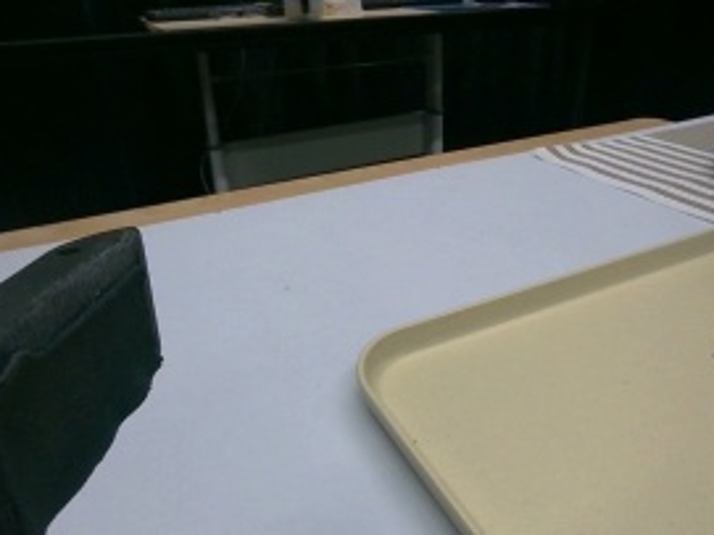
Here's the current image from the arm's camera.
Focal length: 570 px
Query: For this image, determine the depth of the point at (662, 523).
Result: about 177 mm
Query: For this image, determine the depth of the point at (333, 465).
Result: about 215 mm
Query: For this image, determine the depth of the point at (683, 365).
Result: about 248 mm
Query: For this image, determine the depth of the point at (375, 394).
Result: about 230 mm
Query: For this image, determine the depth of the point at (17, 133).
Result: about 1576 mm
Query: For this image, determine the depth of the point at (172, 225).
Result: about 442 mm
